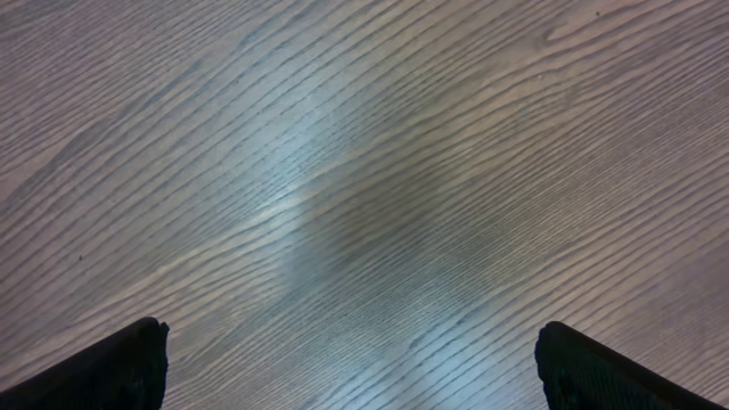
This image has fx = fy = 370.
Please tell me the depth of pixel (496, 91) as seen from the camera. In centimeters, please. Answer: 29.5 centimeters
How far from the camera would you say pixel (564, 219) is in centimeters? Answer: 31.1 centimeters
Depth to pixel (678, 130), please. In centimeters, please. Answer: 30.8 centimeters
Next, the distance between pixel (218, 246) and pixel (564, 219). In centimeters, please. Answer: 28.8 centimeters
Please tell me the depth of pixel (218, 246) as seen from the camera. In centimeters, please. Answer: 29.7 centimeters
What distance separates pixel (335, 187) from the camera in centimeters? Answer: 29.6 centimeters
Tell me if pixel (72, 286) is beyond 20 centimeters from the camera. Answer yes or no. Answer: yes
